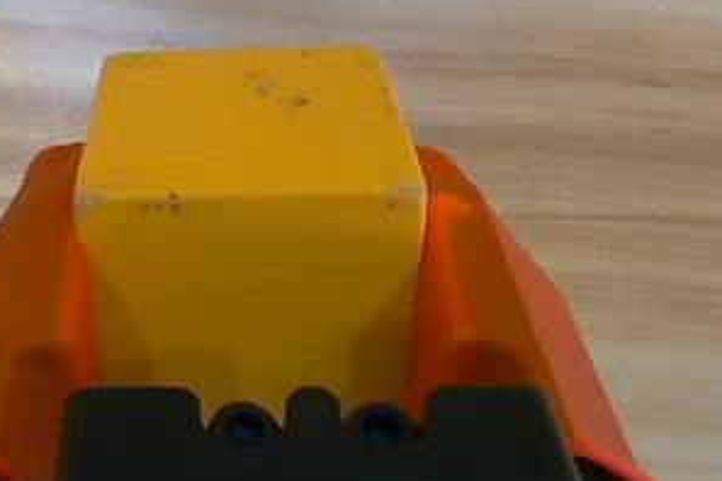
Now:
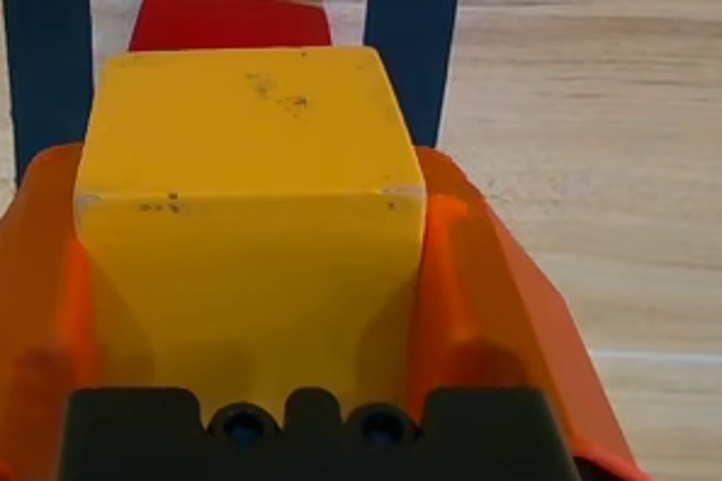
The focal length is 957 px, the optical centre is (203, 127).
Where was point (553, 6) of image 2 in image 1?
out of view
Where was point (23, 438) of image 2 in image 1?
on the gripper
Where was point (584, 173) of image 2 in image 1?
out of view
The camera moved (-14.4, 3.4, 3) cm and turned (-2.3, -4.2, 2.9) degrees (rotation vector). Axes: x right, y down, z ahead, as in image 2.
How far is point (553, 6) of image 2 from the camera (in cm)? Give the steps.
Match in image 1: out of view, so can't triangulate
Depth by eye ≈ 21.1 cm
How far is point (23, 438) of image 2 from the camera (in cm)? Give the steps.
Match in image 1: it moves with the camera, so can't triangulate
Depth by eye ≈ 9.3 cm
